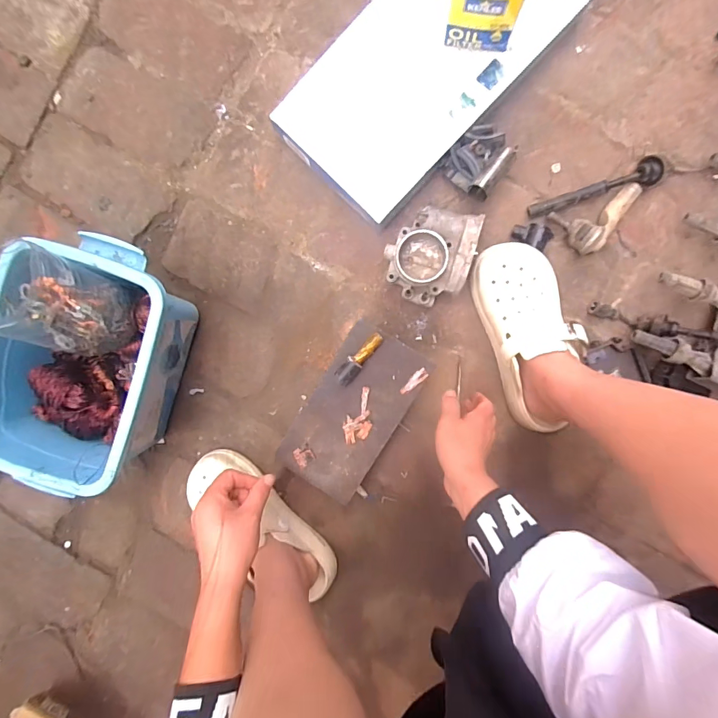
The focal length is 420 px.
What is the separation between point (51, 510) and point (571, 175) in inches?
35.46

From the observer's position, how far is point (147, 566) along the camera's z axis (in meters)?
0.656

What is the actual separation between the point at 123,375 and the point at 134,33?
0.483 metres

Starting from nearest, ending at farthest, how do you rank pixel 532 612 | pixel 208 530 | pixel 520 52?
1. pixel 532 612
2. pixel 208 530
3. pixel 520 52

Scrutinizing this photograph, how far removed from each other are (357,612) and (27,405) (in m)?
0.543

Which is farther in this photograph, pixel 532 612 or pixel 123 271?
pixel 123 271

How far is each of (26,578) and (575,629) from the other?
2.505 feet

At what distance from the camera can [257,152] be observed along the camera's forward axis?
1.958 feet

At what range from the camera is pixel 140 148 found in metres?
0.610

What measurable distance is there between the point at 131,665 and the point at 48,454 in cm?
38.1

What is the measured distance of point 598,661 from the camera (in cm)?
28.7

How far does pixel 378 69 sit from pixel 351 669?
856 mm

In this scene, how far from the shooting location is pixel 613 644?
11.26 inches

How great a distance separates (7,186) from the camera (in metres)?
0.617

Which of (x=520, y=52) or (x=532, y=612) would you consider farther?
(x=520, y=52)

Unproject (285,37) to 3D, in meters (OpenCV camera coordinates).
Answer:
(-0.102, -0.448, 0.589)

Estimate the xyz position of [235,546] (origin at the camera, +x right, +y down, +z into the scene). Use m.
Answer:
(-0.121, 0.183, 0.413)

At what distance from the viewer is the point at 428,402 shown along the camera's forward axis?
613mm

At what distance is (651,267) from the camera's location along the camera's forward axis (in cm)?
57.7

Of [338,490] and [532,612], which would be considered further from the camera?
[338,490]

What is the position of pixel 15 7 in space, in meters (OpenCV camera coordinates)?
(-0.483, -0.494, 0.595)

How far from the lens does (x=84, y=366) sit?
1.803 feet

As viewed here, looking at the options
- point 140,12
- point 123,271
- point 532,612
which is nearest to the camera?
point 532,612
